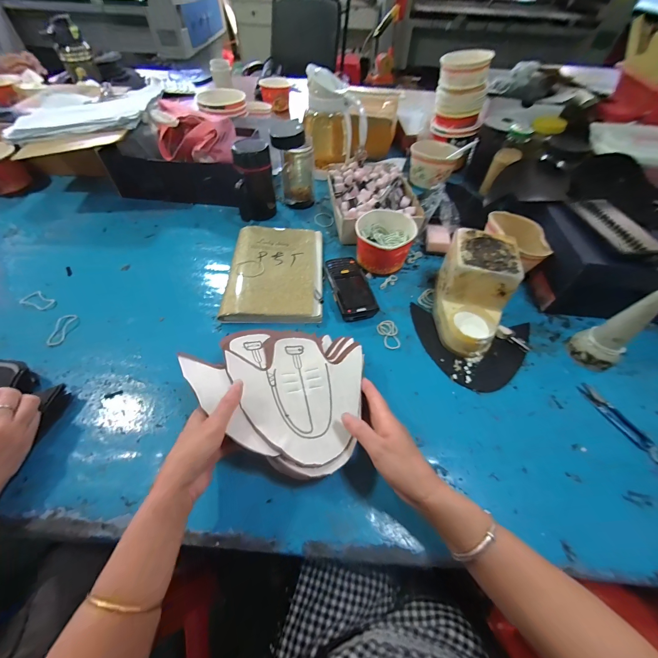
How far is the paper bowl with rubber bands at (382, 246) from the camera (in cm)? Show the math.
Endpoints: (386, 209), (386, 275)
True size ≈ 13.2 cm
Size in pixels = 275 − 209 = 66 px
Focal length ≈ 300 px
Depth = focal length × true size ÷ size in pixels = 300 × 13.2 ÷ 66 = 60.0 cm
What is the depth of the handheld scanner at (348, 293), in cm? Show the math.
Endpoints: (337, 258), (363, 319)
True size ≈ 12.4 cm
Size in pixels = √((363 − 337)² + (319 − 258)²) = 66 px
Depth = focal length × true size ÷ size in pixels = 300 × 12.4 ÷ 66 = 56.4 cm
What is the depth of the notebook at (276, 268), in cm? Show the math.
Endpoints: (221, 298), (323, 298)
True size ≈ 19.6 cm
Size in pixels = 323 − 221 = 102 px
Depth = focal length × true size ÷ size in pixels = 300 × 19.6 ÷ 102 = 57.6 cm
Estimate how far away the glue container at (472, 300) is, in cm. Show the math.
Endpoints: (501, 236), (453, 353)
True size ≈ 21.2 cm
Size in pixels = √((501 − 453)² + (353 − 236)²) = 126 px
Depth = focal length × true size ÷ size in pixels = 300 × 21.2 ÷ 126 = 50.5 cm
